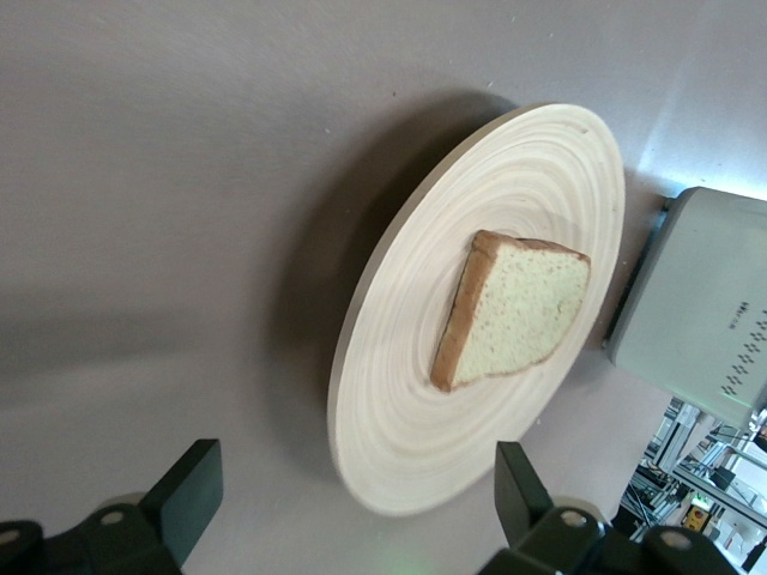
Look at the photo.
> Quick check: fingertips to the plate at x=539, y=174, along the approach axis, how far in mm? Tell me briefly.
149 millimeters forward.
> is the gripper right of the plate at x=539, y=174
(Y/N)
N.
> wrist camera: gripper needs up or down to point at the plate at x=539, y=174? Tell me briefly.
Shift up.
